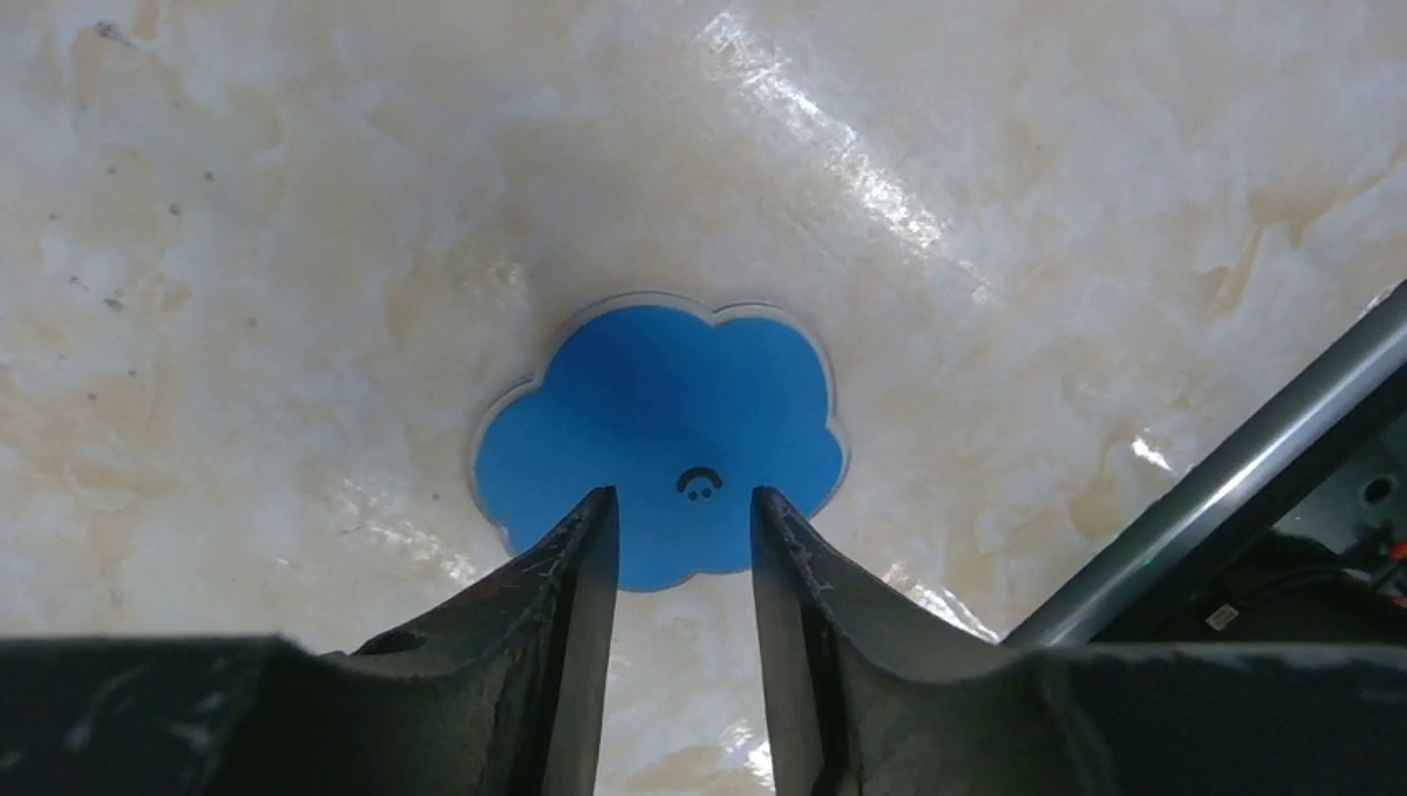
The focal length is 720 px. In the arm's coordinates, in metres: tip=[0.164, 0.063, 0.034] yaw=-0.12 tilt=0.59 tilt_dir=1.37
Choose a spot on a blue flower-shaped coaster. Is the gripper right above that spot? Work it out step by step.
Blue flower-shaped coaster: pixel (676, 407)
Where the gripper would land: (681, 462)
Gap right in the image ≈ -0.002 m
Gap up in the image ≈ 0.014 m
Image right, in the arm's axes = (cos(yaw), sin(yaw)) = (cos(-0.12), sin(-0.12)) = (0.993, -0.120)
Image up, in the arm's axes = (-sin(yaw), cos(yaw)) = (0.120, 0.993)
Move = gap right * image right + gap up * image up = -0.002 * (0.993, -0.120) + 0.014 * (0.120, 0.993) = (0.000, 0.014) m
Target = tip + move = (0.164, 0.063) + (0.000, 0.014) = (0.164, 0.077) m
Distance to move = sqrt(0.000^2 + 0.014^2) = 0.014 m
Lined up (within 0.02 m)? 0.014 < 0.02, so yes
